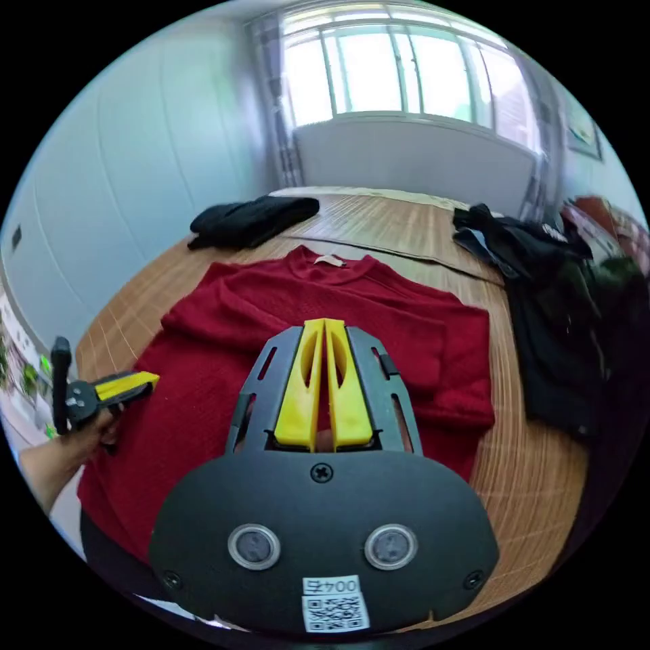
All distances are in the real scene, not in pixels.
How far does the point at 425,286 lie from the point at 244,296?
382 millimetres

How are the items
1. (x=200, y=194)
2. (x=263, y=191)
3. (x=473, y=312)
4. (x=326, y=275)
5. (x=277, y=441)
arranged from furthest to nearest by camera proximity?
(x=263, y=191), (x=200, y=194), (x=326, y=275), (x=473, y=312), (x=277, y=441)

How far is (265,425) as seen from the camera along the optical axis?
6.3cm

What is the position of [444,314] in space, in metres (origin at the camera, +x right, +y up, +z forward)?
(0.207, 0.028, 0.292)

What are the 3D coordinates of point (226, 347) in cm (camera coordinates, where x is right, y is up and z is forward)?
(-17.3, -2.9, 30.0)

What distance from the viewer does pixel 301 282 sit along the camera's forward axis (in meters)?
0.373

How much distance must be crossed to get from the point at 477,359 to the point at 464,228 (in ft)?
1.591

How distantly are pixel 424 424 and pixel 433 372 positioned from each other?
2.91 inches

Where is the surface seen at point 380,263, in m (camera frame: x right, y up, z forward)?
(0.120, 0.148, 0.395)

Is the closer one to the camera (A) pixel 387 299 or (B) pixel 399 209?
(A) pixel 387 299

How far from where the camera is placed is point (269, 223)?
61.2cm

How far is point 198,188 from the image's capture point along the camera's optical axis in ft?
3.751

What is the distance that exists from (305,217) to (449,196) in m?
1.572

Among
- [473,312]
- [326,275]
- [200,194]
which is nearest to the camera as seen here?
[473,312]

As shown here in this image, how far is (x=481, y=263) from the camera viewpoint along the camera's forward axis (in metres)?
0.418

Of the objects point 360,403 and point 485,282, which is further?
point 485,282

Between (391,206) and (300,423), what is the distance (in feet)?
3.301

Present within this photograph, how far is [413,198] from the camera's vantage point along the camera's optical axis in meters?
0.893

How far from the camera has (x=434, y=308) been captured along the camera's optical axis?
0.988ft

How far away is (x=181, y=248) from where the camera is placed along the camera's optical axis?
0.721 meters

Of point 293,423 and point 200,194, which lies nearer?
point 293,423

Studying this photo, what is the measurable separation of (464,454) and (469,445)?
14 mm

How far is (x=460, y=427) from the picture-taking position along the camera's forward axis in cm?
18.4
